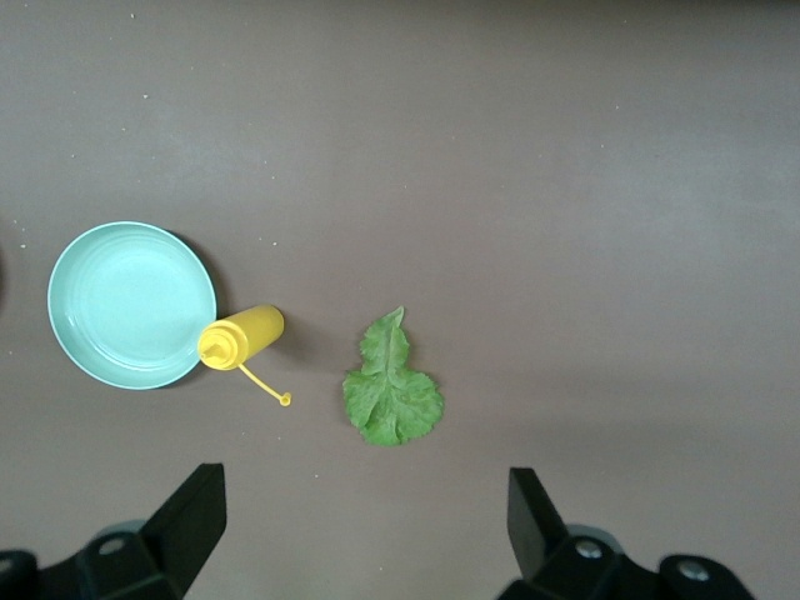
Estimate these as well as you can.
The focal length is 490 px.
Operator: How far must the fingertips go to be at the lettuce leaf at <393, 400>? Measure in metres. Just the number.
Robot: 0.430
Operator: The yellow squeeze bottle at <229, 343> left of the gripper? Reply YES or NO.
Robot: YES
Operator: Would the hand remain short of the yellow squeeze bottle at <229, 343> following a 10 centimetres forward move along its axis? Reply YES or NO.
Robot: YES
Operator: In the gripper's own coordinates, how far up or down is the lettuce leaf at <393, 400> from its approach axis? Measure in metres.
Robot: down 0.109
